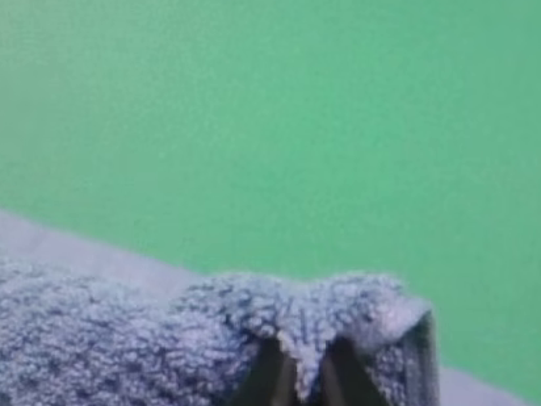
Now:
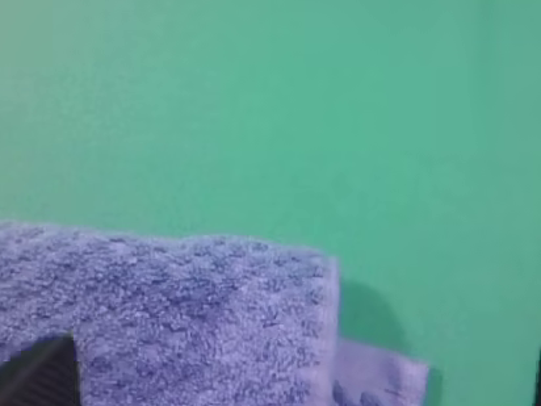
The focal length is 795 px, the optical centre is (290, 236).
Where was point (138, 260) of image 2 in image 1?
moved
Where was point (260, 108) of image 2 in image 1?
[389, 142]
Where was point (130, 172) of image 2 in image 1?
[260, 193]
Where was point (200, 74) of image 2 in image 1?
[332, 104]
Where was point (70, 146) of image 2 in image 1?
[204, 162]
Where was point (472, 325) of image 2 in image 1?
out of view
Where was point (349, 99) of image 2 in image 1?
[477, 140]
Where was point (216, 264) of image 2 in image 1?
moved
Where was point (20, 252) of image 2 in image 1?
moved
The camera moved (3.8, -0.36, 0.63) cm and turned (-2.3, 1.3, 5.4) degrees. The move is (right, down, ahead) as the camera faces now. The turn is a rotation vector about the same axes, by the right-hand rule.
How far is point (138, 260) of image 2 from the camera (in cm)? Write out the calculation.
Match in image 1: it moved, so can't triangulate
Depth by eye ≈ 25.1 cm
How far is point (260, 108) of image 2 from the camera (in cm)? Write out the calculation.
Match in image 1: (389, 142)
Lens distortion: small
With the camera's turn undone = (389, 142) rotated by (2.3, -1.3, -5.4) degrees = (360, 102)
Disparity in x = 360 − 260 = 100 px
Pixels from centre = 360 − 290 = 70 px
Depth = (focal length × move right − pixels from centre × move ahead) ÷ disparity = (795 × 3.8 − 70 × 0.63) ÷ 100 = (3021 − 44.1) ÷ 100 = 2976.9 ÷ 100 = 29.8 cm
